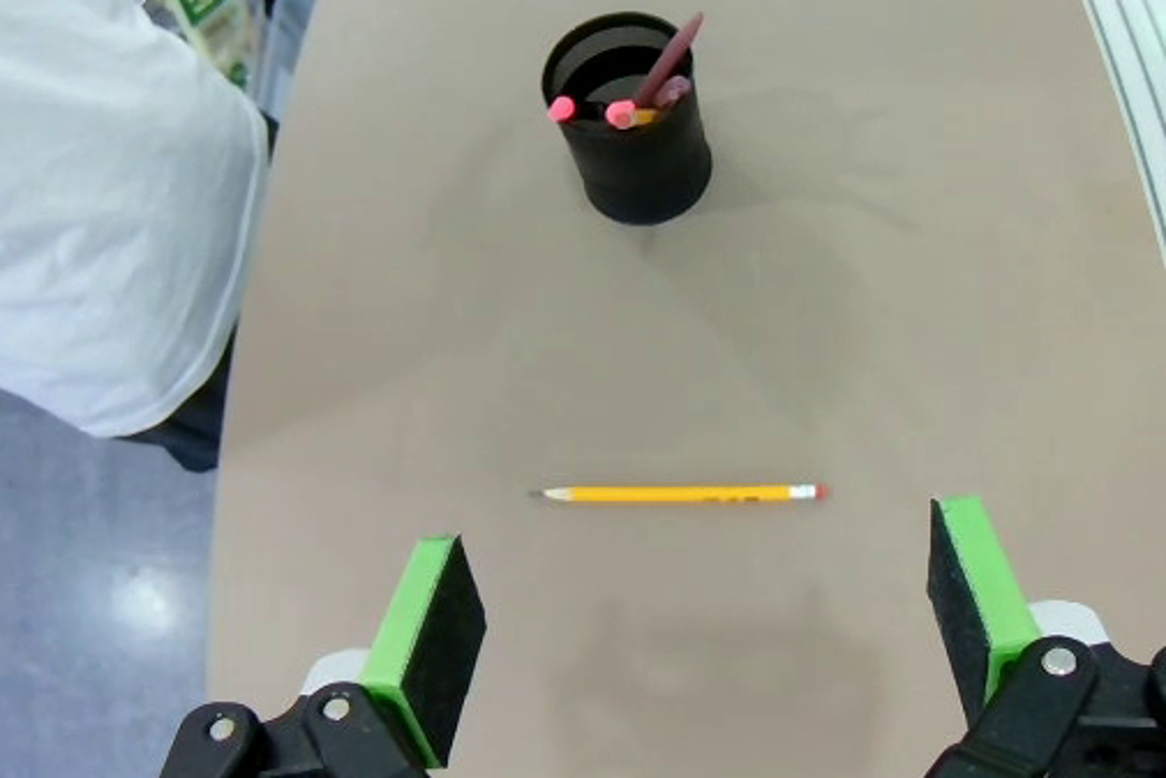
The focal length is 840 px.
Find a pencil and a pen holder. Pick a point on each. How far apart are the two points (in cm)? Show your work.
Pencil: pixel (580, 495), depth ≈ 45.0 cm
Pen holder: pixel (647, 174), depth ≈ 46.0 cm
Offset in the image plane ≈ 18.0 cm
Depth offset = 46.0 − 45.0 = 1.0 cm
Distance = √(offset in the image plane² + depth offset²) = √(18.0² + 1.0²) = 18.0 cm
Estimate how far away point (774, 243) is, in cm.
49.5
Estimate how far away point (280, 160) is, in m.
0.569
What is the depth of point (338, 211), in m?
0.544
